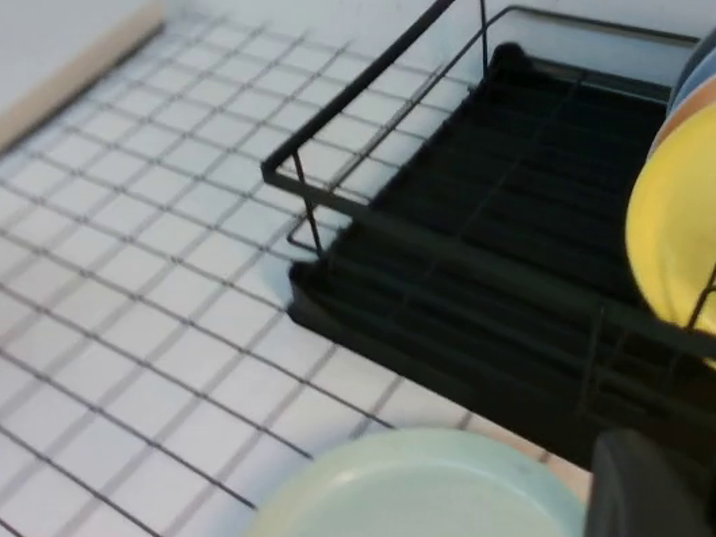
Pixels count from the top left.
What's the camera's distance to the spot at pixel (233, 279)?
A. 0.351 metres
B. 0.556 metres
B
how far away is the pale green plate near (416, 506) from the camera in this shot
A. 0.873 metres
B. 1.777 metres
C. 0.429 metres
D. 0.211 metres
C
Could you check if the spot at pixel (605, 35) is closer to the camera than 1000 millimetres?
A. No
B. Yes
B
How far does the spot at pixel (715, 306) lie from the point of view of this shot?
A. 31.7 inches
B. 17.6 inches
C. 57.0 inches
B
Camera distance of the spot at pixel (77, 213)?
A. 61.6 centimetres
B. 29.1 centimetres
A
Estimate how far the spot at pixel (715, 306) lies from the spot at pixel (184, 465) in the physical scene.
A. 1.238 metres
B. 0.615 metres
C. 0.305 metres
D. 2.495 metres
C
